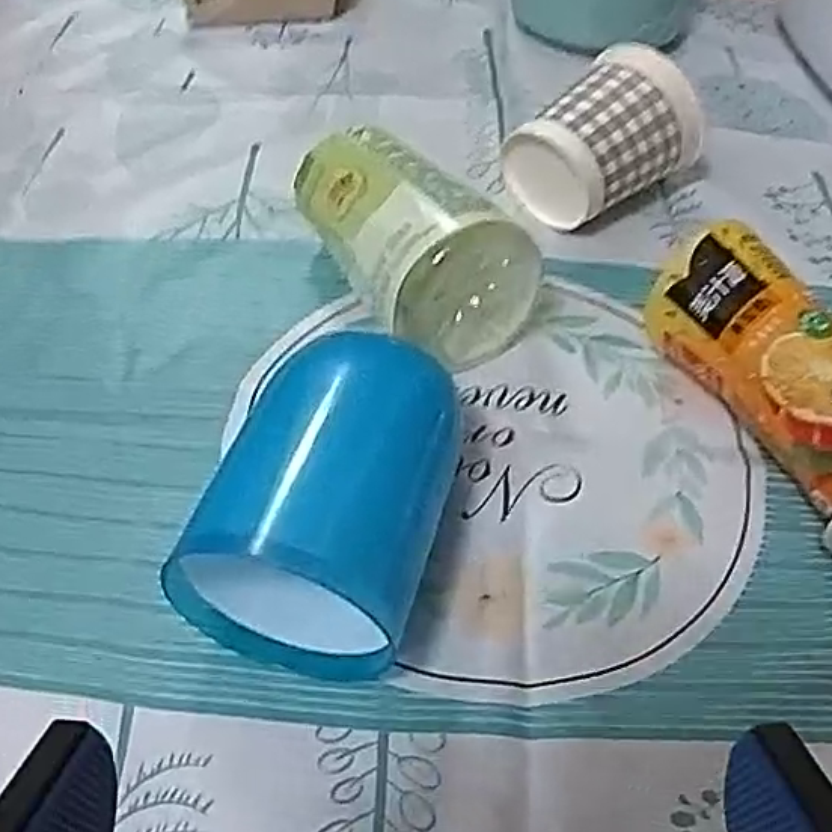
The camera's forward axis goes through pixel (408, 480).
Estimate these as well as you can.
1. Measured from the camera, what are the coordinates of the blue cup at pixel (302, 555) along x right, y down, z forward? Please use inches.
(-1.1, 0.6, 9.6)
